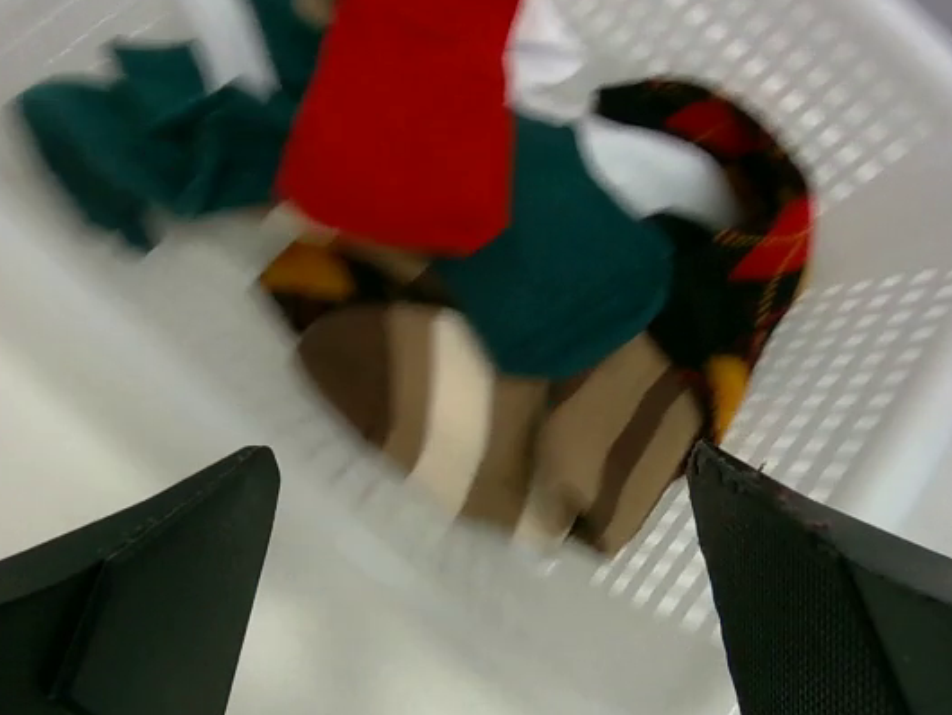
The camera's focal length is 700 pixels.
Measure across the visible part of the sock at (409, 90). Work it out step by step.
Physical size: about 7.4 cm
Opposite edges: (313, 82), (506, 99)
Size in the image = sqrt((506 - 313)^2 + (99 - 82)^2) = 194 px
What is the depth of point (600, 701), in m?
0.190
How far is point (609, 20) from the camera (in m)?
0.304
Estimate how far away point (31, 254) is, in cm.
17.5
